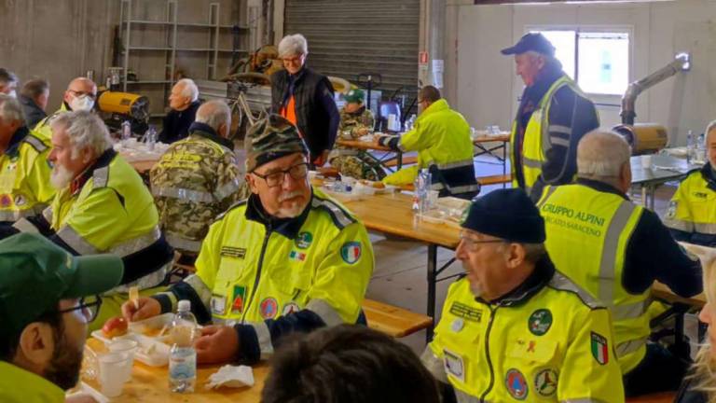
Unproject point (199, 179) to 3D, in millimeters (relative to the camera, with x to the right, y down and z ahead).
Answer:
(-954, -131, 5082)

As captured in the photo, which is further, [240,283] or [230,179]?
[230,179]

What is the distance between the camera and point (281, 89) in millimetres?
7027

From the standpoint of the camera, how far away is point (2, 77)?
23.4ft

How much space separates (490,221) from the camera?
8.20 ft

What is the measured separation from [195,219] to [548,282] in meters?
3.08

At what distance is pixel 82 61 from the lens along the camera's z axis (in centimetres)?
1472

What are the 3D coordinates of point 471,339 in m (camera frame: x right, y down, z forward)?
(0.35, 0.42, 2.59)

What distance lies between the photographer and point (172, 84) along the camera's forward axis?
1562cm

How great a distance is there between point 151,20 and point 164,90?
1309mm

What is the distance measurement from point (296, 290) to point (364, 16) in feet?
40.0

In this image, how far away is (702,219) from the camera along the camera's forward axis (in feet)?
15.4

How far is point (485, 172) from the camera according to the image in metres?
11.9

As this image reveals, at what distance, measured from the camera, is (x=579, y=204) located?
130 inches

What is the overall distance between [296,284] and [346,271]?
7.1 inches

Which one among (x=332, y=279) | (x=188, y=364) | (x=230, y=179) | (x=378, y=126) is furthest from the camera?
(x=378, y=126)

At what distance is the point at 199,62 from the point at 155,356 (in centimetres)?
1416

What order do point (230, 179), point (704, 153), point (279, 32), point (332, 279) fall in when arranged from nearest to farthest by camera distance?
point (332, 279), point (230, 179), point (704, 153), point (279, 32)

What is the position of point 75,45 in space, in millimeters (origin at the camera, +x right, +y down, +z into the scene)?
(-4858, -2690, 14594)

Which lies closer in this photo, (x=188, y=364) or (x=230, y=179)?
(x=188, y=364)

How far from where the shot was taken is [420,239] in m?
4.47

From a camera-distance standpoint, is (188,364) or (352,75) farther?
(352,75)

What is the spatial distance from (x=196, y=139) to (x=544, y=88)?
2.16 metres
